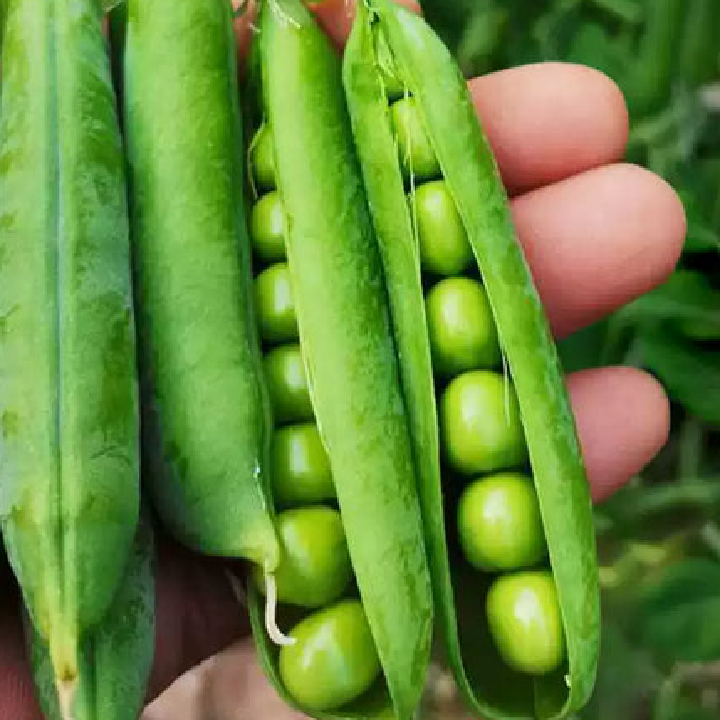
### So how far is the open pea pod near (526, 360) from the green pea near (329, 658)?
38 mm

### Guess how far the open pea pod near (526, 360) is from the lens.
193 mm

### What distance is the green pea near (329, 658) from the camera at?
190 mm

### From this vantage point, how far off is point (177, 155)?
199 mm

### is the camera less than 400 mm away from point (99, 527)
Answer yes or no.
yes

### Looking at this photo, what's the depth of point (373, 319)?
197 mm

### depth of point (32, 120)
195 mm

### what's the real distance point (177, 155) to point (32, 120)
16 mm

